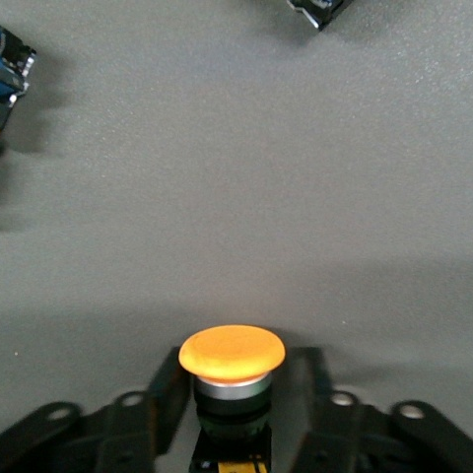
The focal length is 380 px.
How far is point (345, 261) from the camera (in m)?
0.16
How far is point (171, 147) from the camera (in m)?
0.15
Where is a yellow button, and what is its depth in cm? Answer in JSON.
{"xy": [227, 354], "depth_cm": 13.5}
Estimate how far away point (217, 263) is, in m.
0.16
